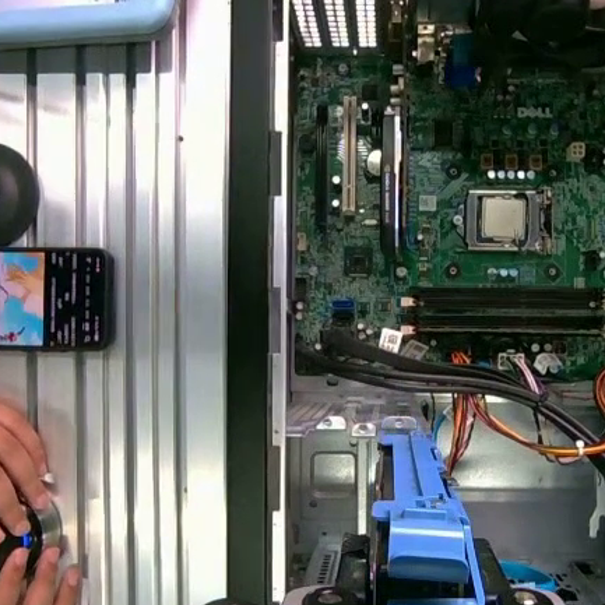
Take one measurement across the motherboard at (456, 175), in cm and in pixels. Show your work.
True size ≈ 21.3 cm
Endpoints: (456, 56), (456, 350)
Apparent size = 350 - 56 = 294 px
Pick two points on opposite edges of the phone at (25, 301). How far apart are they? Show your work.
True size ≈ 7.8 cm
Endpoints: (25, 248), (25, 348)
Apparent size = 348 - 248 = 100 px
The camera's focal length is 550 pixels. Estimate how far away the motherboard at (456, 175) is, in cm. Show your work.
Depth = focal length * true size / apparent size = 550 * 21.3 / 294 = 39.8 cm
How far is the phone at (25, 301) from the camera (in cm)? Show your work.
Depth = focal length * true size / apparent size = 550 * 7.8 / 100 = 42.9 cm
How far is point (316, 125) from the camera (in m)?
0.413
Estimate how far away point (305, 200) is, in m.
0.417
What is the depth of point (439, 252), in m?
0.416
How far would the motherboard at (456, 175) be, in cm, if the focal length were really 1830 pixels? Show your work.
Depth = focal length * true size / apparent size = 1830 * 21.3 / 294 = 132.6 cm
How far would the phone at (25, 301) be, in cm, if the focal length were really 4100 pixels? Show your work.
Depth = focal length * true size / apparent size = 4100 * 7.8 / 100 = 319.8 cm
